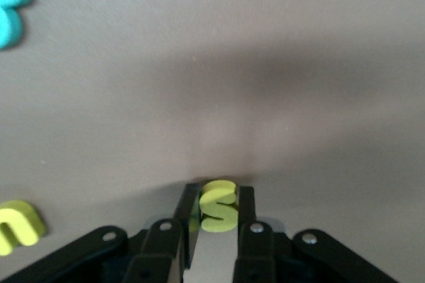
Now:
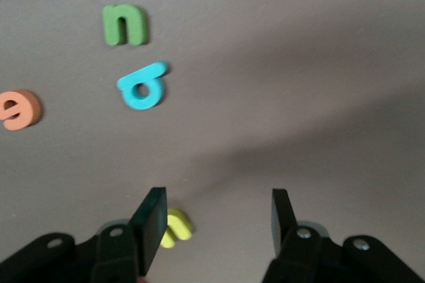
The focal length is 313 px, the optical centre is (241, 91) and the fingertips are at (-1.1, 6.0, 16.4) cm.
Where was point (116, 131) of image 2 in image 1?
out of view
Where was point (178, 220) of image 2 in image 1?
[23, 217]
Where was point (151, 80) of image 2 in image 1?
out of view
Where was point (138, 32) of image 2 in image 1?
out of view
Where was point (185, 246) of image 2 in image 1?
[27, 254]
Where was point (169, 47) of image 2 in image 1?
out of view
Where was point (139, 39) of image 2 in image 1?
out of view
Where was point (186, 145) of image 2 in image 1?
[49, 114]
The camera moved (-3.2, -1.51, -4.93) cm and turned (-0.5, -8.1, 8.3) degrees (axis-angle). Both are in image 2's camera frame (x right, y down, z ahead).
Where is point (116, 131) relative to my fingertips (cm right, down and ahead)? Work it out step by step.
Match in image 1: out of view, so can't triangulate
Depth by eye ≈ 21.0 cm
Right of the camera = (x - centre x) × depth / focal length = (116 - 241) × 21.0 / 313 = -8.4 cm
Down from the camera = (y - centre y) × depth / focal length = (131 - 91) × 21.0 / 313 = 2.7 cm
Offset = (right, down, depth) - fingertips = (-8.4, 2.7, 21.0) - (-1.1, 6.0, 16.4) = (-7.3, -3.3, 4.6) cm
Would closing now pinch that exact spot? no
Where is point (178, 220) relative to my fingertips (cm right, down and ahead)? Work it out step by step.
Match in image 1: (23, 217)
Lens distortion: small
Without the rotation = (23, 217) rotated by (0.5, 8.1, -8.3) degrees = (102, 229)
Parallax in x = 102 - 178 = -76 px
Pixels from centre = 102 - 241 = -139 px
Depth = (focal length × move right - pixels from centre × move ahead) / parallax = (313 × (-3.2) - (-139) × (-4.93)) / (-76) = (-1001.6 - 685.27) / (-76) = -1686.87 / (-76) = 22.2 cm
Right of the camera = (x - centre x) × depth / focal length = (178 - 241) × 22.2 / 313 = -4.5 cm
Down from the camera = (y - centre y) × depth / focal length = (220 - 91) × 22.2 / 313 = 9.1 cm
Offset = (right, down, depth) - fingertips = (-4.5, 9.1, 22.2) - (-1.1, 6.0, 16.4) = (-3.4, 3.1, 5.8) cm
Would closing now pinch that exact spot? no
